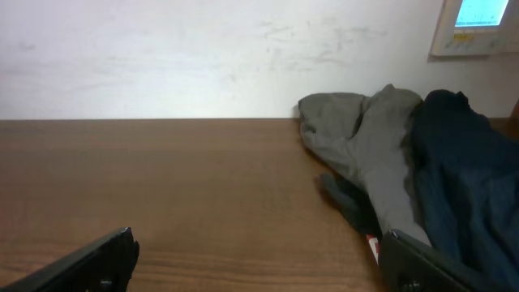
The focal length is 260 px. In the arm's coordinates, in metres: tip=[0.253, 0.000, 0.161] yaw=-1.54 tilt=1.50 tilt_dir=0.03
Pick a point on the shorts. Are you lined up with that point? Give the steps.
Shorts: at (465, 178)
Where the gripper would land if it went straight down: below the image
Error right in the image ≈ 0.221 m
Error up in the image ≈ 0.164 m
Image right, in the arm's axes = (cos(yaw), sin(yaw)) = (cos(-1.54), sin(-1.54)) = (0.031, -1.000)
Image up, in the arm's axes = (-sin(yaw), cos(yaw)) = (1.000, 0.031)
Move = error right * image right + error up * image up = 0.221 * (0.031, -1.000) + 0.164 * (1.000, 0.031) = (0.171, -0.216) m
Goal = tip + move = (0.253, 0.000) + (0.171, -0.216) = (0.424, -0.216) m
Distance to move = sqrt(0.171^2 + (-0.216)^2) = 0.275 m
Lined up (within 0.02 m)? 0.275 >= 0.02, so no
